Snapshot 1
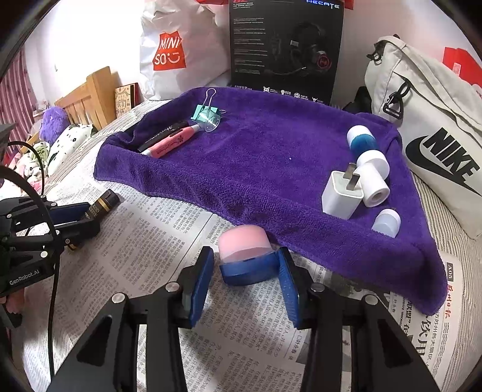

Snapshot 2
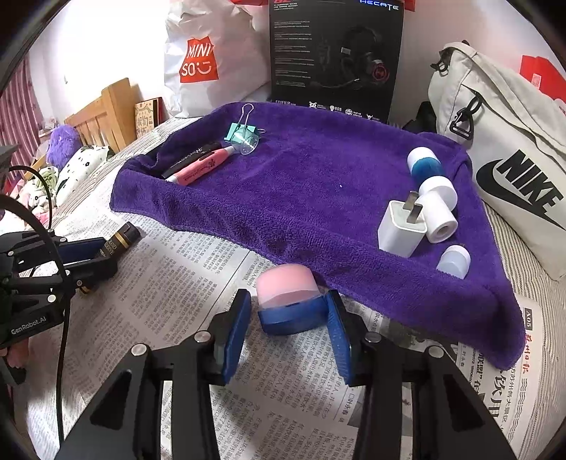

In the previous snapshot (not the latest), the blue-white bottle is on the right.
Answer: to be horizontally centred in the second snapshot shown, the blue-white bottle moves left.
